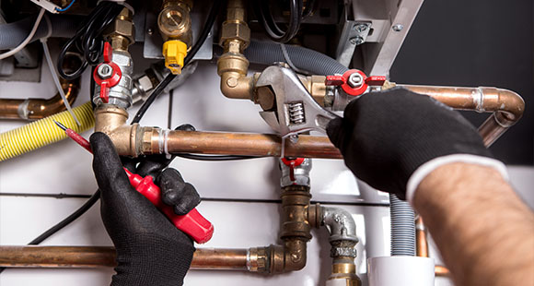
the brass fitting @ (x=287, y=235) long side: 9.2 centimeters
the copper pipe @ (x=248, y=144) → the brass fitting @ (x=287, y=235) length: 11.1 centimeters
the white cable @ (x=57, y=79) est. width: 0.6 centimeters
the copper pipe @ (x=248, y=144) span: 17.5 centimeters
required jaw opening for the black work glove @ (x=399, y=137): 10.6 centimeters
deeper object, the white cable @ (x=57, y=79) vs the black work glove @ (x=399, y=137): The white cable
